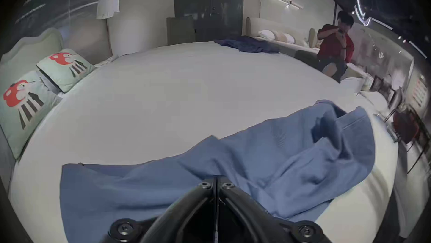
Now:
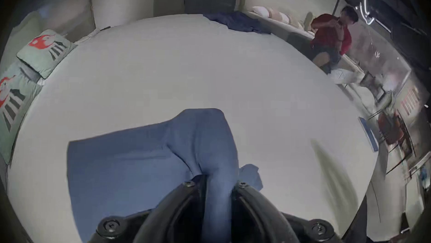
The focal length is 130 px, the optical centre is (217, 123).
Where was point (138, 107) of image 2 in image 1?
[162, 113]
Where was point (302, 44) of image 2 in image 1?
[310, 59]
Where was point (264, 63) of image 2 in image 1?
[276, 76]
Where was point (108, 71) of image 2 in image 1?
[130, 86]
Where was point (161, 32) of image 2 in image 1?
[178, 56]
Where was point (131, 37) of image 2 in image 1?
[149, 61]
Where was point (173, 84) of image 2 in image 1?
[194, 95]
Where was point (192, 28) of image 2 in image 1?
[206, 52]
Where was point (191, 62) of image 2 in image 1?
[209, 78]
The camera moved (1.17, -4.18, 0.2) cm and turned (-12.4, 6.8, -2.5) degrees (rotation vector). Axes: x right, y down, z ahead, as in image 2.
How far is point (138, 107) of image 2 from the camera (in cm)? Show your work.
Match in image 1: (162, 113)
Lens distortion: too large to triangulate
Depth by eye ≈ 19.9 cm
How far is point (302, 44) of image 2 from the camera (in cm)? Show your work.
Match in image 1: (310, 59)
Lens distortion: too large to triangulate
Depth by eye ≈ 118.6 cm
